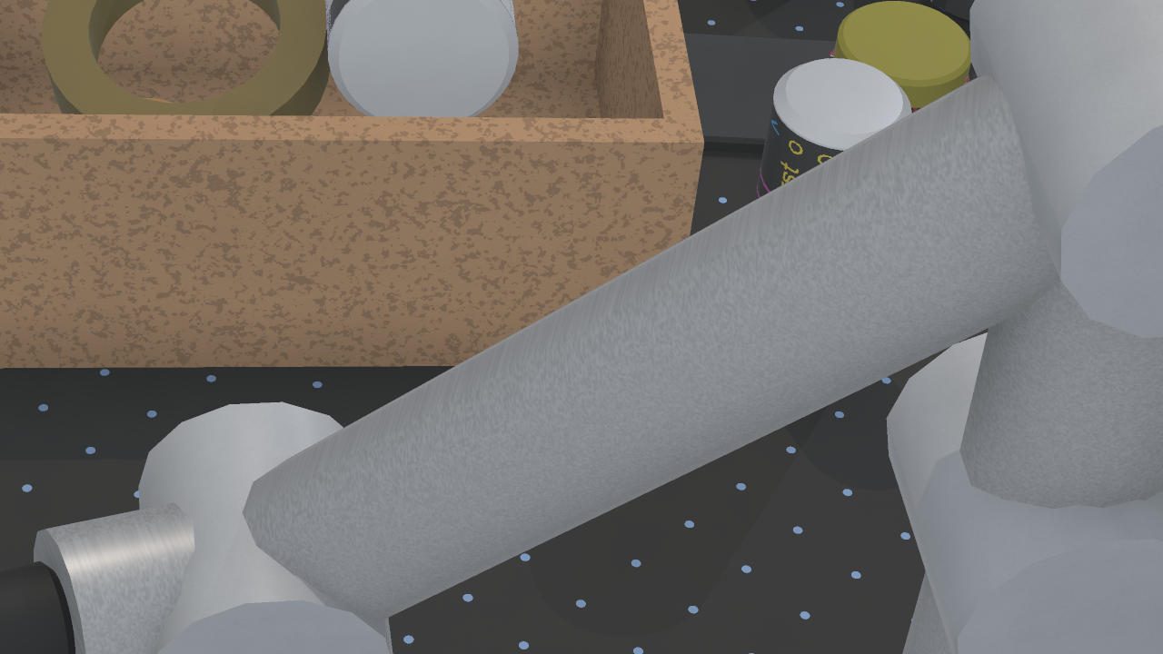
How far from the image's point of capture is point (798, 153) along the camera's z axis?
0.964m

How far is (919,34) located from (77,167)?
13.80 inches

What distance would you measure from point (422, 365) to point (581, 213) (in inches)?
3.99

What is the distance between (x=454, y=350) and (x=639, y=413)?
31.0 cm

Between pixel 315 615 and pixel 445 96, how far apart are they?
265 mm

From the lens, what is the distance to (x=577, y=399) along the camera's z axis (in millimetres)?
739

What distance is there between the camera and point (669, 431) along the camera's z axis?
730 millimetres

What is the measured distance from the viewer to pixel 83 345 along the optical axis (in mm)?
1011

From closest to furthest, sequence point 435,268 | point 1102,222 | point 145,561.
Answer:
point 1102,222 < point 145,561 < point 435,268

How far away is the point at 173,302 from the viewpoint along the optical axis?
99.9 centimetres

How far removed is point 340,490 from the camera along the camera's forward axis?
0.798m

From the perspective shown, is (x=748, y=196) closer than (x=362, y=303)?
No

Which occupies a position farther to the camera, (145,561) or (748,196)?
(748,196)

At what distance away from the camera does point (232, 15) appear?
44.70 inches

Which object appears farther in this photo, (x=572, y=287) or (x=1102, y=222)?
(x=572, y=287)

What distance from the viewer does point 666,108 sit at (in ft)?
3.208

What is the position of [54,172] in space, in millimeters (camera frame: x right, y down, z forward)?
(-195, -57, 947)

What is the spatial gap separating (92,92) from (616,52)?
233 millimetres

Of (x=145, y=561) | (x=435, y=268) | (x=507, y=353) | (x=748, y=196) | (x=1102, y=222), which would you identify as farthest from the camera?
(x=748, y=196)

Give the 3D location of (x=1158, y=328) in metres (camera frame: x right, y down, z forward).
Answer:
(0.147, 0.000, 0.651)

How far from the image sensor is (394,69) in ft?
3.252

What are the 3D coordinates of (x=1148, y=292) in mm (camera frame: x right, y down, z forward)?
(142, -9, 641)

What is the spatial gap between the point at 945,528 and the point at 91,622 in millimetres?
270
